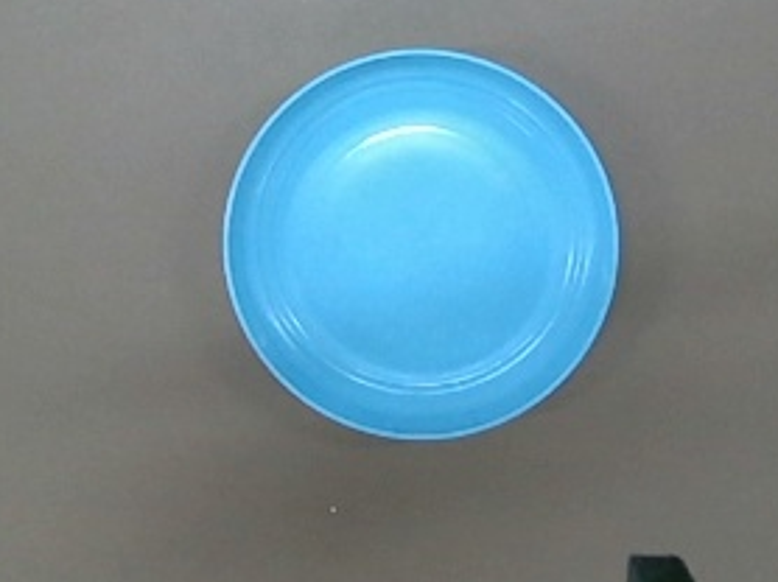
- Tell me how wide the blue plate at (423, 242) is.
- About 7.8 in across.
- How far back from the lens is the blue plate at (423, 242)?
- That's 22.0 in.
